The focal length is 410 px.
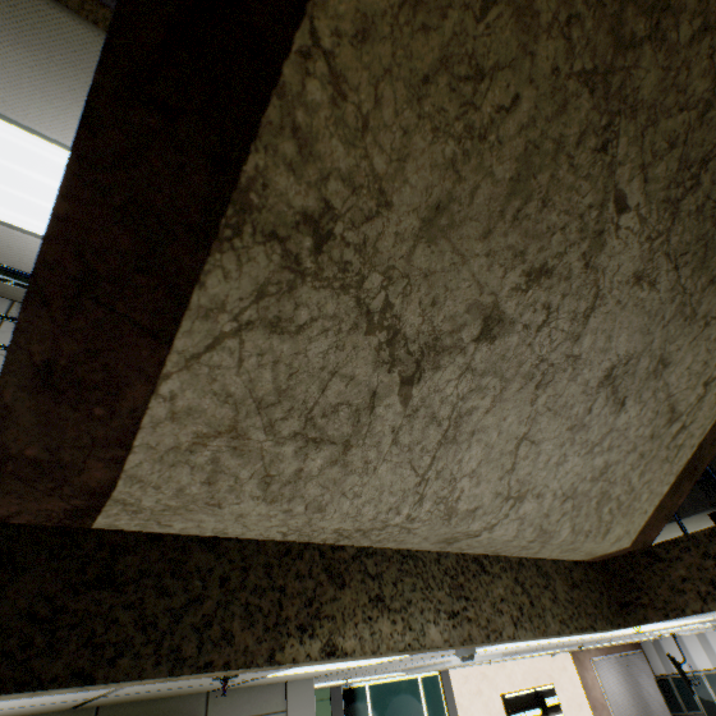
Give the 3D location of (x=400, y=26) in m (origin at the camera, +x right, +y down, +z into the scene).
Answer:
(0.08, -0.59, 0.73)

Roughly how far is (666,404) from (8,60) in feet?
14.6

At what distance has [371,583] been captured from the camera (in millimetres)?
1319

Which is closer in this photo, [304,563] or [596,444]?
[304,563]

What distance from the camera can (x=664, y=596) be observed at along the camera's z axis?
1935mm

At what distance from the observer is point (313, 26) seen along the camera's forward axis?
67 centimetres

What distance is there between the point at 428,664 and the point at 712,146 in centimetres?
606

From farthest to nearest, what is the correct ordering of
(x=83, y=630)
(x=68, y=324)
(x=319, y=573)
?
(x=319, y=573) → (x=83, y=630) → (x=68, y=324)

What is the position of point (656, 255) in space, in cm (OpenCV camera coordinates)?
(91, -32, 126)

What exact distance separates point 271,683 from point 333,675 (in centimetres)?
79

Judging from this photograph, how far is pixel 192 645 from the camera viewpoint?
0.95m

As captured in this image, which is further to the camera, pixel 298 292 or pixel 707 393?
pixel 707 393

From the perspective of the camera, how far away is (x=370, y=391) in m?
1.00

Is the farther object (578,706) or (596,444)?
(578,706)

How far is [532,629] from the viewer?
163 centimetres

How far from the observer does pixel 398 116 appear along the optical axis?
2.58 feet

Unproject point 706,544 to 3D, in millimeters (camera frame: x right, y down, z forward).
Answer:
(1577, 842, 1870)

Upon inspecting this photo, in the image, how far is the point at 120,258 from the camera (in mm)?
682

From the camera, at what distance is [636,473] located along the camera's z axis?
1.75 metres

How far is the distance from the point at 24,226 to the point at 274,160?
14.0 ft

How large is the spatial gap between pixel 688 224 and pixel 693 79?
15.8 inches

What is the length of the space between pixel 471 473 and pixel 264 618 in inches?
28.1

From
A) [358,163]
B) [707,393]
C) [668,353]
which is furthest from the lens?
[707,393]
